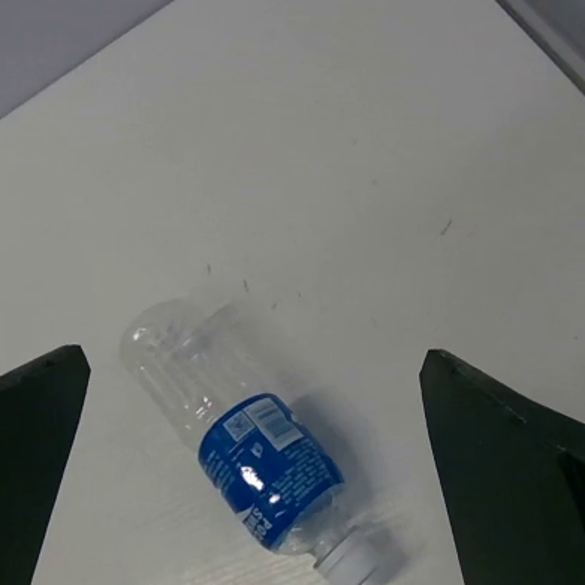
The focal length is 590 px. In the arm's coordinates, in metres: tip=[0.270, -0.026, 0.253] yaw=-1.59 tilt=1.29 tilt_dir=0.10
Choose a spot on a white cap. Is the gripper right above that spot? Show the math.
White cap: pixel (352, 561)
Going straight down, the gripper lands at: (420, 462)
Offset right in the picture ≈ -0.034 m
Offset up in the picture ≈ -0.053 m
Picture right, in the arm's axes = (cos(yaw), sin(yaw)) = (cos(-1.59), sin(-1.59)) = (-0.019, -1.000)
Picture up, in the arm's axes = (-sin(yaw), cos(yaw)) = (1.000, -0.019)
Move = offset right * picture right + offset up * picture up = -0.034 * (-0.019, -1.000) + (-0.053) * (1.000, -0.019) = (-0.052, 0.035) m
New position = tip + move = (0.270, -0.026) + (-0.052, 0.035) = (0.218, 0.009) m
Length of the move = sqrt((-0.052)^2 + 0.035^2) = 0.063 m
Lined up (within 0.02 m)? 0.063 >= 0.02, so no
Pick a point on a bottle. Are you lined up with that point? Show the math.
Bottle: pixel (279, 479)
Going straight down, the gripper lands at: (420, 462)
Offset right in the picture ≈ -0.067 m
Offset up in the picture ≈ -0.012 m
Picture right, in the arm's axes = (cos(yaw), sin(yaw)) = (cos(-1.59), sin(-1.59)) = (-0.019, -1.000)
Picture up, in the arm's axes = (-sin(yaw), cos(yaw)) = (1.000, -0.019)
Move = offset right * picture right + offset up * picture up = -0.067 * (-0.019, -1.000) + (-0.012) * (1.000, -0.019) = (-0.011, 0.067) m
New position = tip + move = (0.270, -0.026) + (-0.011, 0.067) = (0.259, 0.041) m
Length of the move = sqrt((-0.011)^2 + 0.067^2) = 0.068 m
Lined up (within 0.02 m)? 0.068 >= 0.02, so no
